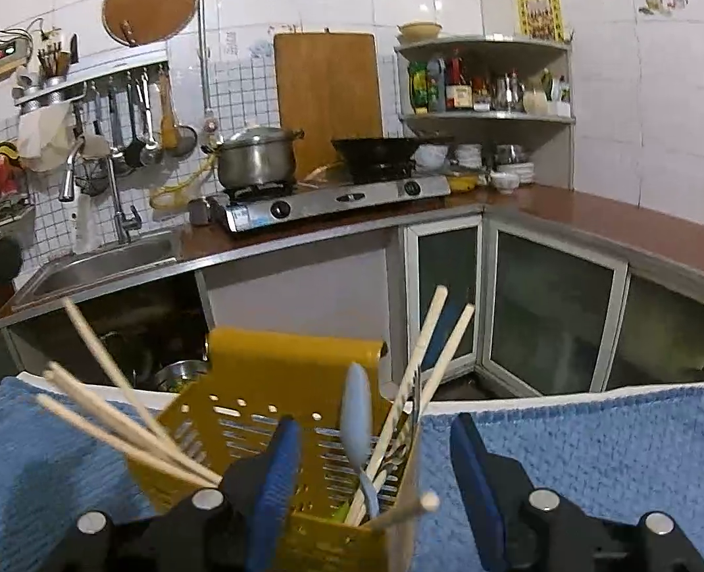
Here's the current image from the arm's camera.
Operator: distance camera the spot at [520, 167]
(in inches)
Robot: I'd estimate 62.2 inches.
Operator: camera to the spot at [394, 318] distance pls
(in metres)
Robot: Around 1.323 metres.
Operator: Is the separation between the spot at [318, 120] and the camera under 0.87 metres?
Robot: No
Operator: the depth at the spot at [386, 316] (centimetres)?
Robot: Somewhere near 133.1 centimetres.
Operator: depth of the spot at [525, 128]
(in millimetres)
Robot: Estimated at 1630 millimetres.
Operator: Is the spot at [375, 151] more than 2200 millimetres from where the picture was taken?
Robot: No
